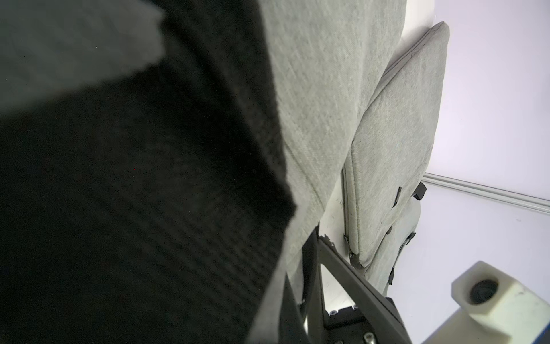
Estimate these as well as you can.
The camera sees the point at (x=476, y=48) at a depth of 41.8 cm.
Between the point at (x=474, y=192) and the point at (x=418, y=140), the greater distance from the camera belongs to the point at (x=474, y=192).
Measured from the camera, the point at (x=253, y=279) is 6.2 cm away.
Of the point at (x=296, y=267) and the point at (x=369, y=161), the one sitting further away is the point at (x=369, y=161).
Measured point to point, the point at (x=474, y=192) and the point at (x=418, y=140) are 56.1 cm apart.
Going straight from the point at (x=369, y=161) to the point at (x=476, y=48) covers 43.3 cm.
